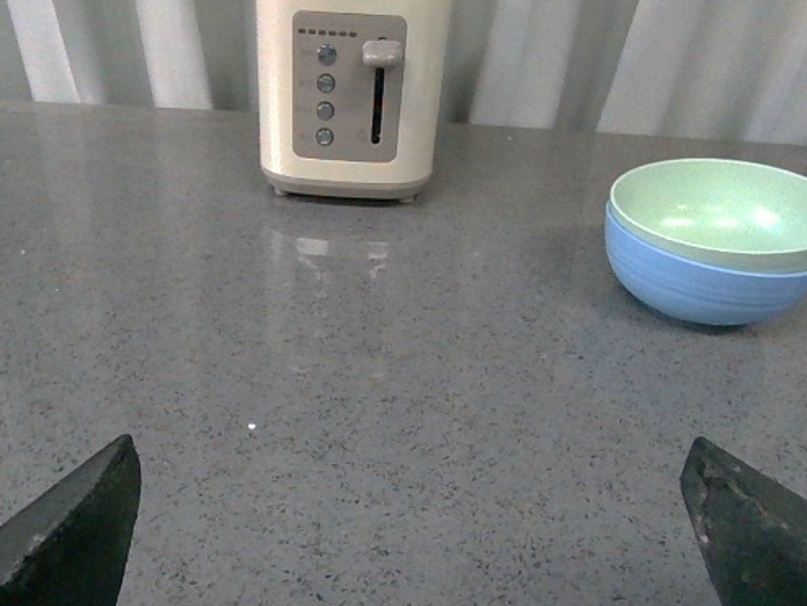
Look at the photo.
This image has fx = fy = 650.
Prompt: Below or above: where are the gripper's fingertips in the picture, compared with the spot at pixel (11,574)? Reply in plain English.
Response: In the picture, the gripper's fingertips are above the spot at pixel (11,574).

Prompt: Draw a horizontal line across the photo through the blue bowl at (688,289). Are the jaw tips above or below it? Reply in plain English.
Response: In the photo, the jaw tips are below the blue bowl at (688,289).

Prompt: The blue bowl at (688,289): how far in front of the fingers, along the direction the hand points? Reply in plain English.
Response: Only counting the approach direction, the blue bowl is forward of the fingertip plane by 266 millimeters.

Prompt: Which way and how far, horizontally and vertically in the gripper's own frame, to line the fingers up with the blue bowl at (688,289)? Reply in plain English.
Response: Aligning the claw with the blue bowl at (688,289) in the tool frame takes 196 millimeters right and 106 millimeters down.

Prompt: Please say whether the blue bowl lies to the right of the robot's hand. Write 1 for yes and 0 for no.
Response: 1

